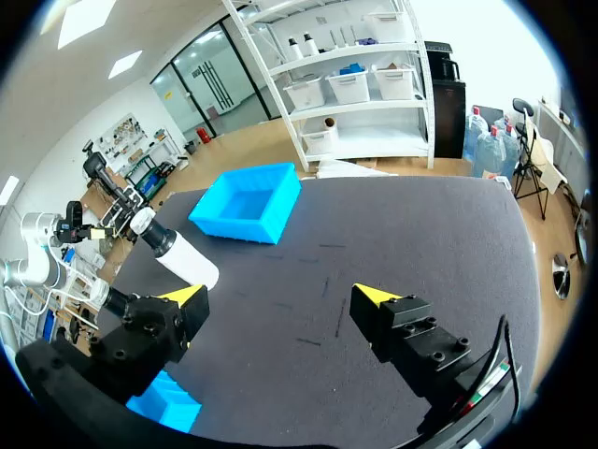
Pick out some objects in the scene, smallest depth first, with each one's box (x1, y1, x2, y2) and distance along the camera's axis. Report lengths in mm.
1. white bottle: [130, 208, 219, 290]; 278 mm
2. blue plastic bin: [189, 163, 301, 244]; 480 mm
3. white plastic basket: [372, 66, 414, 100]; 911 mm
4. white plastic basket: [326, 70, 370, 104]; 1064 mm
5. white bottle: [289, 37, 304, 61]; 1077 mm
6. white metal shelf: [290, 91, 427, 122]; 1244 mm
7. white plastic basket: [283, 77, 325, 110]; 1267 mm
8. white plastic basket: [302, 123, 339, 155]; 1500 mm
9. white metal shelf: [306, 126, 428, 162]; 1523 mm

